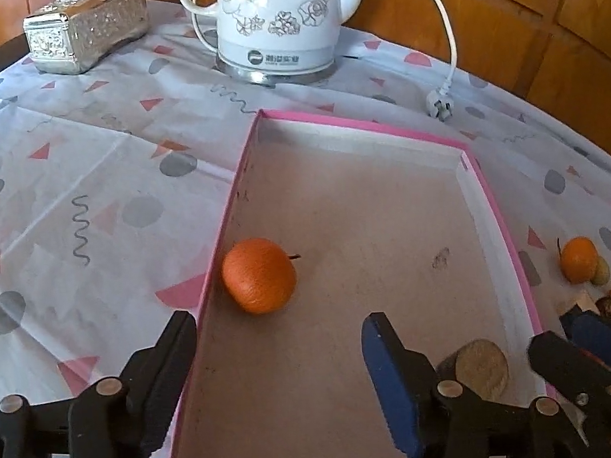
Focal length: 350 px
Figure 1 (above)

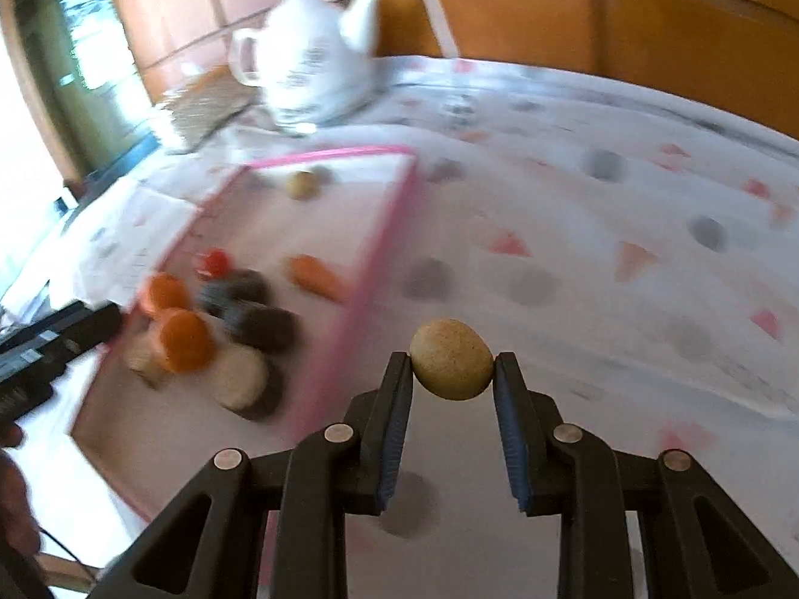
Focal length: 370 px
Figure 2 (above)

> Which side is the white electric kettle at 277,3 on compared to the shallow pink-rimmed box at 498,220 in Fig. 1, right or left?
Left.
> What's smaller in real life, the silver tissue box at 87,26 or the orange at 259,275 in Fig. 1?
The orange.
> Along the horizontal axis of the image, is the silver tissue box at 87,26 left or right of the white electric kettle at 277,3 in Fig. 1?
Left.
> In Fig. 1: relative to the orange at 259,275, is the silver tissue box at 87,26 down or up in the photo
Up.
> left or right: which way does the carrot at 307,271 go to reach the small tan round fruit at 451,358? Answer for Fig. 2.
Right.
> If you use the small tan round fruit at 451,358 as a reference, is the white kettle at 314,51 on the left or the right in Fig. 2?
Left.
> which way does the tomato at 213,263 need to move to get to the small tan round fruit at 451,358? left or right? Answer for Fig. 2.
Right.
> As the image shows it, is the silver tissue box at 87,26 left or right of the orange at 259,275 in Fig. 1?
Left.
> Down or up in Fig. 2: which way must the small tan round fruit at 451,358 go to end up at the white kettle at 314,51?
Up.
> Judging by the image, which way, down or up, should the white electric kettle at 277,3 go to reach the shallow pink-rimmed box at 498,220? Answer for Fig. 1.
Down.
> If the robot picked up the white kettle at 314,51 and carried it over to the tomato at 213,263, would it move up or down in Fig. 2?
Down.
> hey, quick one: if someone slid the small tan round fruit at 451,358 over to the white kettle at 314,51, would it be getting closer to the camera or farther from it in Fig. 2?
Farther.
